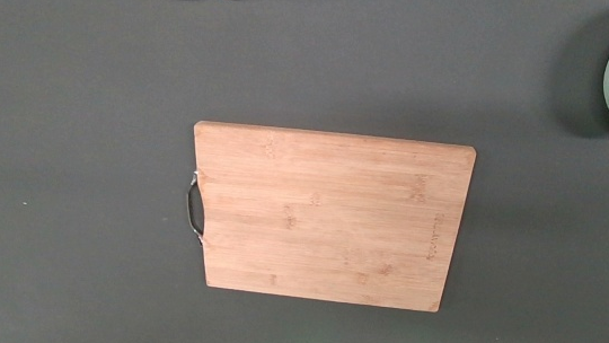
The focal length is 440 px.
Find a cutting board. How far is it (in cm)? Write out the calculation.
Pixel: (318, 214)
Edge pixels: (203, 203), (457, 229)
Size in pixels = √((457 − 203)² + (229 − 203)²) = 255 px
Actual size ≈ 32.4 cm
Distance = focal length × actual size ÷ size in pixels = 440 × 32.4 ÷ 255 = 55.9 cm
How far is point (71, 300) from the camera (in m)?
0.679
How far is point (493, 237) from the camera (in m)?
0.561
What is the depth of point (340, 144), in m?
0.509
